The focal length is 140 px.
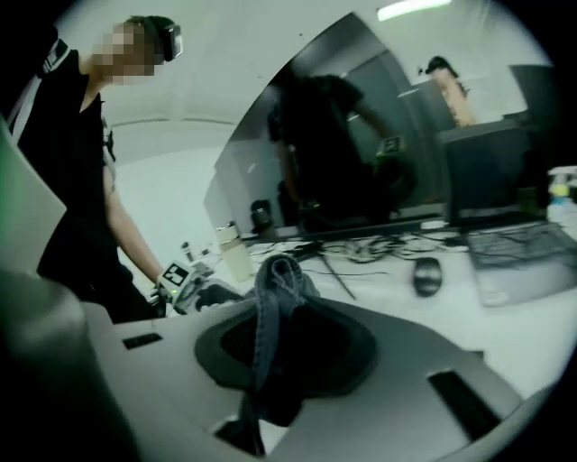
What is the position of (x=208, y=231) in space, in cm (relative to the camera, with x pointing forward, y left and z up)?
(184.7, 118.2, -3.1)

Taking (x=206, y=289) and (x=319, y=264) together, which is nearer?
(x=206, y=289)

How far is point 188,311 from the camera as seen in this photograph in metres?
0.23

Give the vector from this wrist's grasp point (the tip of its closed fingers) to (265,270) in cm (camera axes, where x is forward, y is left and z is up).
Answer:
(-0.1, 1.1, 2.0)

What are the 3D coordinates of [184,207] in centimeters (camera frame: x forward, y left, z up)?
(172.3, 155.1, 32.0)

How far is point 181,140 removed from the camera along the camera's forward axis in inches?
70.38

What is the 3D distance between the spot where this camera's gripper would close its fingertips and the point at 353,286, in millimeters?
203

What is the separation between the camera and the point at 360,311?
66 millimetres

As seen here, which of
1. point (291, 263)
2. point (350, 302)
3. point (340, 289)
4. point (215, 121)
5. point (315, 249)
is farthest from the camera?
point (215, 121)

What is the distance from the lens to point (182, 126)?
178.2 centimetres

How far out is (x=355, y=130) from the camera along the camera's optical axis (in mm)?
162

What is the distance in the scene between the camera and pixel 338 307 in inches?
3.00

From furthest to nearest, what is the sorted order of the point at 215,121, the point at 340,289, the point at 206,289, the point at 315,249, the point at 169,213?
the point at 215,121 > the point at 169,213 > the point at 315,249 > the point at 206,289 > the point at 340,289

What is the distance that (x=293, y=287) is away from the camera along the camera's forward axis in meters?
0.10

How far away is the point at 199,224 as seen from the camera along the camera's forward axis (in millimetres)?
1813

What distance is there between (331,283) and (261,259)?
1.245 feet

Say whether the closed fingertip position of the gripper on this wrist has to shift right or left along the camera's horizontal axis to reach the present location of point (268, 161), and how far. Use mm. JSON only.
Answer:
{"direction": "left", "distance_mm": 40}

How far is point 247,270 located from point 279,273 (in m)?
0.39

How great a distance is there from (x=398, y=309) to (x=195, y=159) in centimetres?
287.9

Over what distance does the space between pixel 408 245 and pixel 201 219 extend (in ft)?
7.39

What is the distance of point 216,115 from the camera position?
222.2 centimetres

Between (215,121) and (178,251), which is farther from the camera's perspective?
(215,121)

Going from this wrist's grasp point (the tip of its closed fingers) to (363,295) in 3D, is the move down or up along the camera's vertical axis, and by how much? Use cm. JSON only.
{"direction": "down", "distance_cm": 6.6}

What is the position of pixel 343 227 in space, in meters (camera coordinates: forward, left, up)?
(0.243, -0.105, 0.003)

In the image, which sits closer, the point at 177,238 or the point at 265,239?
the point at 265,239

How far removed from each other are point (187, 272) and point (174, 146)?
2.71 meters
